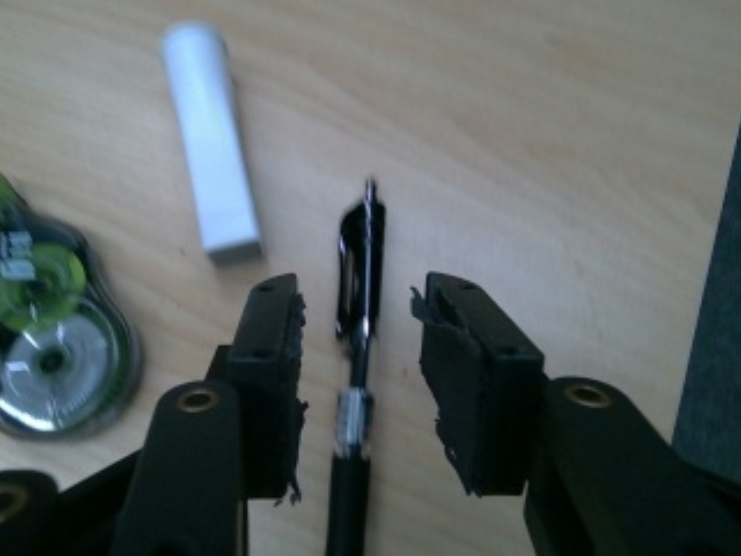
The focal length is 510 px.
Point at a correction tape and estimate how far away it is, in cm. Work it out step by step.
Pixel: (59, 364)
Opposite edges: (53, 433), (68, 225)
Span in the image = √((68 - 53)² + (433 - 225)²) = 209 px
Physical span ≈ 7.0 cm
Depth = focal length · physical span / span in the image = 510 · 7.0 / 209 = 17.1 cm
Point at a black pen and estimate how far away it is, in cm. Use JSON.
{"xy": [362, 225], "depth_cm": 18.4}
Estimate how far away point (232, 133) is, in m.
0.18
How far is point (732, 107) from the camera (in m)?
0.20
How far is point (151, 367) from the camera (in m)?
0.17
